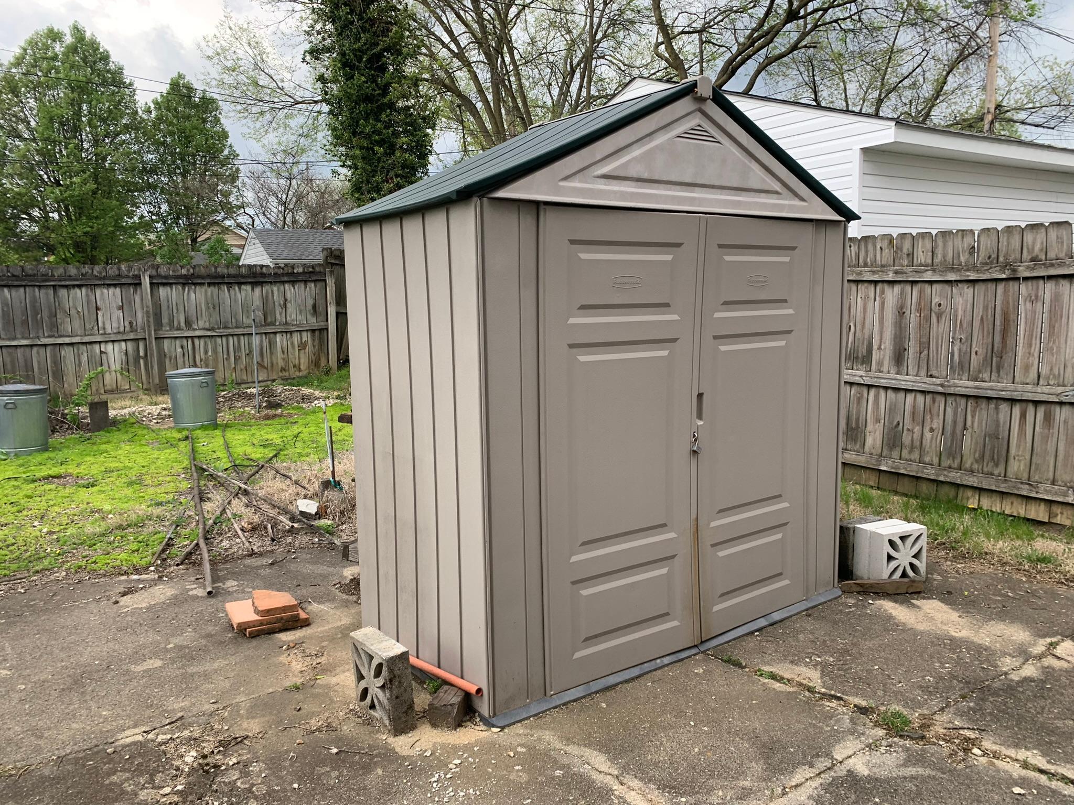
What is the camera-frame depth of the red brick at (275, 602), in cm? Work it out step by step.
Edge pixels: (252, 605), (296, 601)
Real span across the view: about 24.4 cm
Span in pixels = sqrt((296 - 252)^2 + (605 - 601)^2) = 44 px
Focal length: about 780 px
Distance = focal length * real span / span in pixels = 780 * 24.4 / 44 = 432.5 cm
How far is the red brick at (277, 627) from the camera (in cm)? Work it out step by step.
Edge pixels: (245, 635), (308, 615)
Real span across the view: about 35.8 cm
Span in pixels = sqrt((308 - 245)^2 + (635 - 615)^2) = 66 px
Distance = focal length * real span / span in pixels = 780 * 35.8 / 66 = 423.1 cm
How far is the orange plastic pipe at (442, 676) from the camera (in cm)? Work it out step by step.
Edge pixels: (409, 659), (482, 694)
Real span across the view: about 34.8 cm
Span in pixels = sqrt((482 - 409)^2 + (694 - 659)^2) = 81 px
Distance = focal length * real span / span in pixels = 780 * 34.8 / 81 = 335.1 cm
